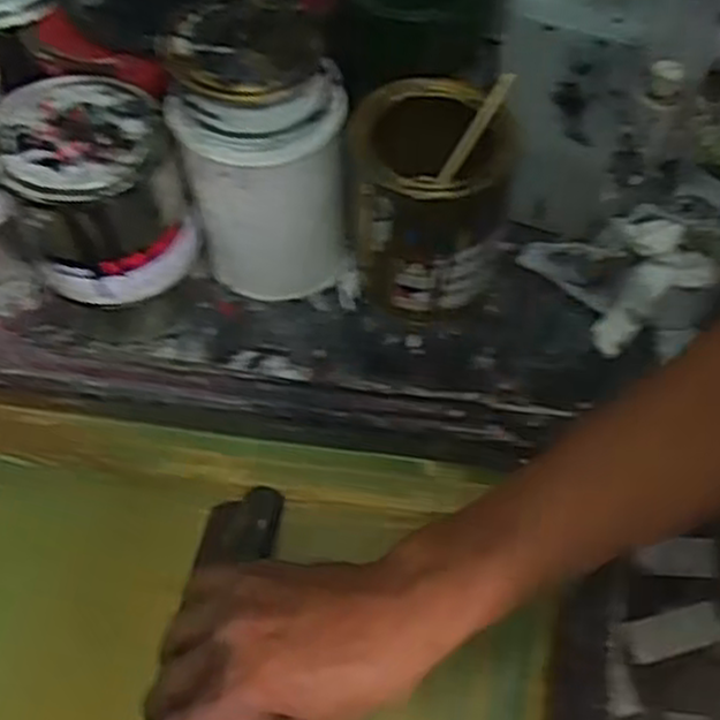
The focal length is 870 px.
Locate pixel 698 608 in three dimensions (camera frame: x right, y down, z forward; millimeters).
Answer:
(219, 161, 534)

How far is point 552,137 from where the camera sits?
636mm

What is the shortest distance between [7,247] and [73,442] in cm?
18.0

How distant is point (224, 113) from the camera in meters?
0.571

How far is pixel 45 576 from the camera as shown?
21.67 inches

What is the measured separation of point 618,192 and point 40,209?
45.2cm

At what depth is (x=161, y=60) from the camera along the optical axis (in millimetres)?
592

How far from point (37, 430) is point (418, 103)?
33.9 cm

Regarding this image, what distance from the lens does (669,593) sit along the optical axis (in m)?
0.541

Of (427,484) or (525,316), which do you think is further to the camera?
(525,316)

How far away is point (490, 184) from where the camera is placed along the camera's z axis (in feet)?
1.847

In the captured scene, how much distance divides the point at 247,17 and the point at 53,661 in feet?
1.368

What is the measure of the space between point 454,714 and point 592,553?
0.449 ft

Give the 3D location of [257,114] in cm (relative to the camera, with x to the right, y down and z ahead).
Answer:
(-6.1, -15.3, 56.5)

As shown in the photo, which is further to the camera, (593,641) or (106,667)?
(106,667)

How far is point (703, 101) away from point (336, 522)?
541 mm

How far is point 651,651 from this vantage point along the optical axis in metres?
0.523

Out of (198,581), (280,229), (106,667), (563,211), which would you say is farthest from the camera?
(563,211)

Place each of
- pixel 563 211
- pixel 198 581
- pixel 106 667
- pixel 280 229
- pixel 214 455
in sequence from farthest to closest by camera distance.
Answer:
pixel 563 211
pixel 280 229
pixel 214 455
pixel 106 667
pixel 198 581

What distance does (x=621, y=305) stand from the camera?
0.641m

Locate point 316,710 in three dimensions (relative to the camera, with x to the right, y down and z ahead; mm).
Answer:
(-18, 151, 373)

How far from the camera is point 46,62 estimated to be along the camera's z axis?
61.6cm
